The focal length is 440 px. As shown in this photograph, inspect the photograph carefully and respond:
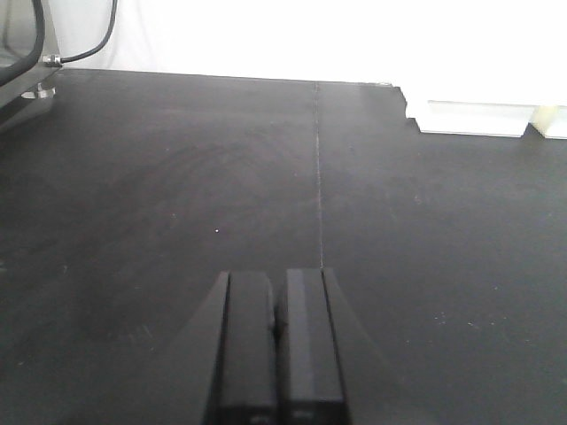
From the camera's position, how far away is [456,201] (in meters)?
0.44

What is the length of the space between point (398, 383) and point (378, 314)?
25.4cm

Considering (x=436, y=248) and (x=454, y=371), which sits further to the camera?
(x=436, y=248)

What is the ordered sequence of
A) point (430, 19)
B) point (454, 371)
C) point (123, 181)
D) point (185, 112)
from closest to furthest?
point (454, 371)
point (123, 181)
point (185, 112)
point (430, 19)

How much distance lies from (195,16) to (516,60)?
0.53 metres

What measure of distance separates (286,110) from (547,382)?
1.515ft

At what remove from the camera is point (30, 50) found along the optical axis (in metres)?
0.65

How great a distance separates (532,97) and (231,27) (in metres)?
0.47

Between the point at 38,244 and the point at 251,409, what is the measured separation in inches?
13.98

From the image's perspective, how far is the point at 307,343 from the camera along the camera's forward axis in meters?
0.08

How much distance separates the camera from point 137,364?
273mm

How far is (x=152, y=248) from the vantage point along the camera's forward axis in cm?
36.8

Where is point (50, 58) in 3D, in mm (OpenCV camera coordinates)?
(-326, -197, 640)

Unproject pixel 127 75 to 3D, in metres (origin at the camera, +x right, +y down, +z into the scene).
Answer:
(-0.252, -0.202, 0.749)

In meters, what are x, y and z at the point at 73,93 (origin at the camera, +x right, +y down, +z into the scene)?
(-0.308, -0.153, 0.671)

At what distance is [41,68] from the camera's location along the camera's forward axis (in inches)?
25.05

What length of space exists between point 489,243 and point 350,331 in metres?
0.35

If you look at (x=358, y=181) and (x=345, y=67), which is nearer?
(x=358, y=181)

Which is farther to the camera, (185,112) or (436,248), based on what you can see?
(185,112)

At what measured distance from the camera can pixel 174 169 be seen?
0.48m

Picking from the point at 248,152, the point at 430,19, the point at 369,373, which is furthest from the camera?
the point at 430,19

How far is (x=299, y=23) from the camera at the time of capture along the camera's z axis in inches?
28.55

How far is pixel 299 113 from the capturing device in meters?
0.63
